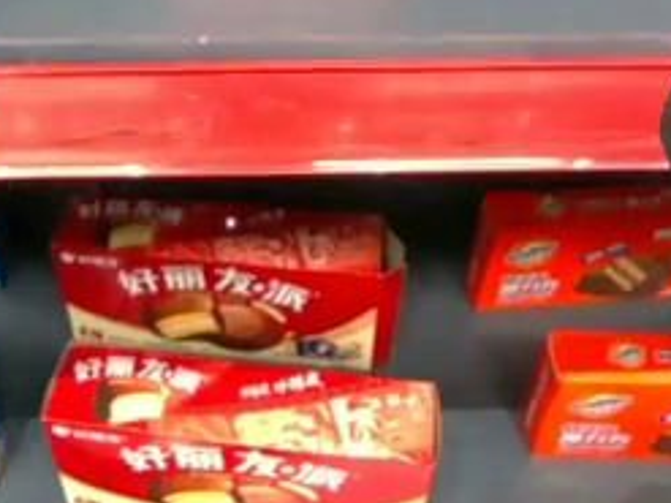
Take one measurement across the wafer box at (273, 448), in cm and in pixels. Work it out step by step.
Physical size ≈ 23.1 cm
Edges: (45, 418), (433, 469)
Apparent size = √((433 - 45)² + (469 - 418)²) = 391 px
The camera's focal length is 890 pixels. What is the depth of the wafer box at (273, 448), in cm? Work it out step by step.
Depth = focal length × physical size / apparent size = 890 × 23.1 / 391 = 52.6 cm
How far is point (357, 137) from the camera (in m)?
0.311
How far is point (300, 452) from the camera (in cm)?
51.9
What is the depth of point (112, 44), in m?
0.309
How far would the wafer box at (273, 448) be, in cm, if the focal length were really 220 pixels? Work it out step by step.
Depth = focal length × physical size / apparent size = 220 × 23.1 / 391 = 13.0 cm
